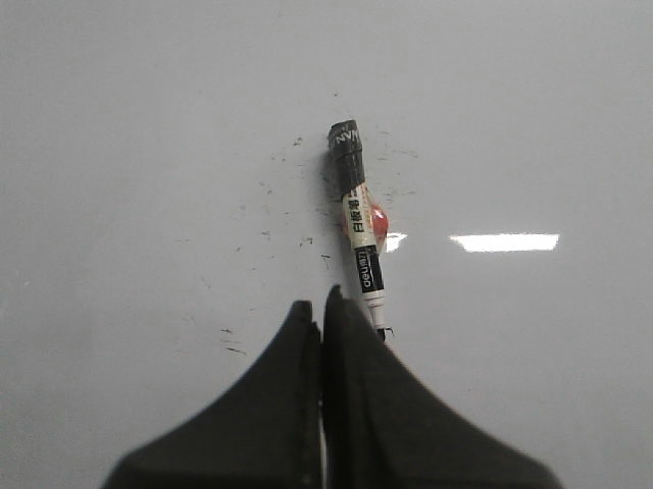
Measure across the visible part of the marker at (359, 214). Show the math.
Real size ≈ 13.6 cm
Edges: (340, 123), (384, 332)
Size in pixels = √((384 - 340)² + (332 - 123)²) = 214 px
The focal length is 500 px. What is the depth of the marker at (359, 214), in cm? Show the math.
Distance = focal length · real size / size in pixels = 500 · 13.6 / 214 = 31.8 cm
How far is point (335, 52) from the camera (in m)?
0.35
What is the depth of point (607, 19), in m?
0.34
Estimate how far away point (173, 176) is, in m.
0.34
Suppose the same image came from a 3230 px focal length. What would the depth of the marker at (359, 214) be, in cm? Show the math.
Distance = focal length · real size / size in pixels = 3230 · 13.6 / 214 = 205.3 cm
